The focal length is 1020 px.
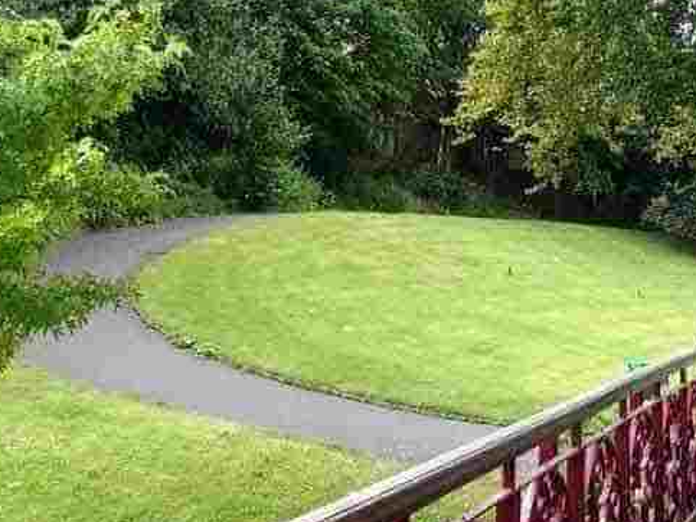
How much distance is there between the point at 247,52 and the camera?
24141 millimetres

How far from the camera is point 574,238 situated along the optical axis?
85.7 ft

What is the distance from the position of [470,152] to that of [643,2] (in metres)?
26.9

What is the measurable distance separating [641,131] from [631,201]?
7810 mm

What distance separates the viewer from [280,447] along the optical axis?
33.5 feet

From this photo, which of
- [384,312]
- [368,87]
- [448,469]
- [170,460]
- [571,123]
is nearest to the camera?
[448,469]

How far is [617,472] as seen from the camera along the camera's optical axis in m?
4.26

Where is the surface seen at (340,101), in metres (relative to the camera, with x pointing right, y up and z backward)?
(-0.16, 4.47, -28.94)

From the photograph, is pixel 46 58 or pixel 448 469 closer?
pixel 448 469

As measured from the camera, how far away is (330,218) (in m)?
22.8

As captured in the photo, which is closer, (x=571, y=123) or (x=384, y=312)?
(x=571, y=123)

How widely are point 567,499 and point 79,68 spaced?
16.1 ft

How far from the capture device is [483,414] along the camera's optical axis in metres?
11.8

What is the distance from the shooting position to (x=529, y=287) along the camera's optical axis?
20.0m

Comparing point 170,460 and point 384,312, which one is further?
point 384,312

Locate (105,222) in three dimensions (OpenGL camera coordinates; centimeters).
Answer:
(-465, 77, -2105)

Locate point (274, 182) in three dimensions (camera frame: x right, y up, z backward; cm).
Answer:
(-174, 194, -2567)

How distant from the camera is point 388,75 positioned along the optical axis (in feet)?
102

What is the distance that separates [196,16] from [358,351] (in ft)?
37.8

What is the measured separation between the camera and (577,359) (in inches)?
605

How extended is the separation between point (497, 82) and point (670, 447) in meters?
9.36

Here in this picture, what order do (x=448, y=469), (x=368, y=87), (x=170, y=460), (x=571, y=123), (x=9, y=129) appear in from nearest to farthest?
(x=448, y=469)
(x=9, y=129)
(x=170, y=460)
(x=571, y=123)
(x=368, y=87)

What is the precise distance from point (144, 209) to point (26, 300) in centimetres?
141
